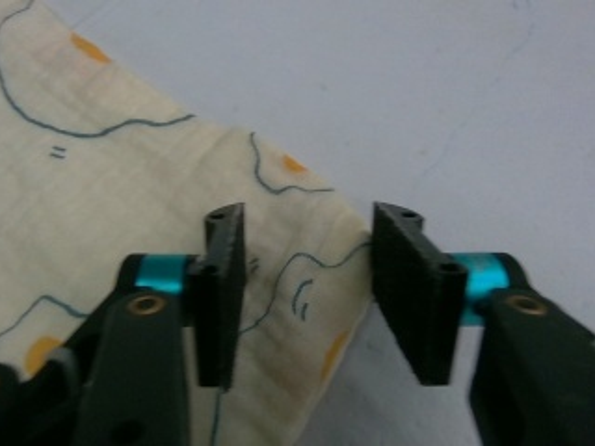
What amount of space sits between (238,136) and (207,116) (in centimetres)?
1.3

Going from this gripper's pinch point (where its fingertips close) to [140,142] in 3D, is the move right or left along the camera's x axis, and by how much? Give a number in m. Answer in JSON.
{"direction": "left", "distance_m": 0.050}

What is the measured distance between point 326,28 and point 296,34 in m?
0.011

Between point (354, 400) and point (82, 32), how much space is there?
0.152 metres

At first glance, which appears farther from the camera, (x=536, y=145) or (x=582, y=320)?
(x=536, y=145)

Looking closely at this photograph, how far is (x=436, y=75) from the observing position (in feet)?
0.463

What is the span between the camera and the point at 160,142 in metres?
0.125

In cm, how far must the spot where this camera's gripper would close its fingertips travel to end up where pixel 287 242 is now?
0.4

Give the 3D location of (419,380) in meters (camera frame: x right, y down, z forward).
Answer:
(0.022, 0.029, 0.076)

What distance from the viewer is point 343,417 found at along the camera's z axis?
3.82 inches

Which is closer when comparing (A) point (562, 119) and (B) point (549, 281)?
(B) point (549, 281)

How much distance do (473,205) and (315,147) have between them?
0.162ft

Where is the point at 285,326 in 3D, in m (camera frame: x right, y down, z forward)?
(-0.003, 0.027, 0.104)

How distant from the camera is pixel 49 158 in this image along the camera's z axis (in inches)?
4.73

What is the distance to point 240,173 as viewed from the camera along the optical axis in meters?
0.122

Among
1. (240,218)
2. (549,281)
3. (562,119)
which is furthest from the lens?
(562,119)

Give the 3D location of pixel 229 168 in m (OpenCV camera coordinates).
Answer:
(-0.021, -0.017, 0.122)

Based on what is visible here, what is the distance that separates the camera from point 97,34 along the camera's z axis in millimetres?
142

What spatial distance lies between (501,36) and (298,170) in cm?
9.3

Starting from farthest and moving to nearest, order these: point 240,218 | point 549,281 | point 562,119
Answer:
1. point 562,119
2. point 549,281
3. point 240,218

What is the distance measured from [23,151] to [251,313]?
0.089 metres

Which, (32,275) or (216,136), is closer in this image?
(32,275)

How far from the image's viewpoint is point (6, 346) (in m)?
0.098

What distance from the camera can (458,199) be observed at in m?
0.122

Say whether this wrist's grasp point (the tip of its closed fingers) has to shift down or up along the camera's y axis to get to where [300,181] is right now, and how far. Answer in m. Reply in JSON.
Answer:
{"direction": "up", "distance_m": 0.019}

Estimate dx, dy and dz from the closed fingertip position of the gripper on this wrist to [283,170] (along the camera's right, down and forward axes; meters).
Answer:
(-0.005, -0.022, 0.010)

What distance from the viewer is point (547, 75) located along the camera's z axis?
14.4cm
